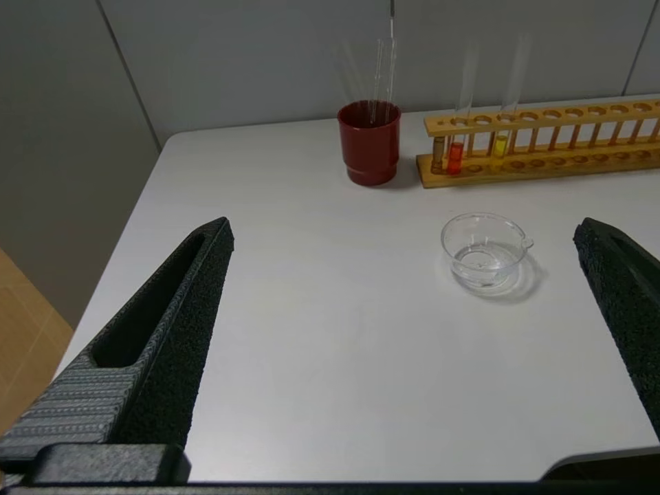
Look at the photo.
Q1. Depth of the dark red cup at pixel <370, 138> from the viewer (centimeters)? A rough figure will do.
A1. It's roughly 54 cm from the lens.

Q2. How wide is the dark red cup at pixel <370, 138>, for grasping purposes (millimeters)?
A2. 72 mm wide.

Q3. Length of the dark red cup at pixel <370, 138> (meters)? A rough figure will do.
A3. It comes to about 0.11 m.

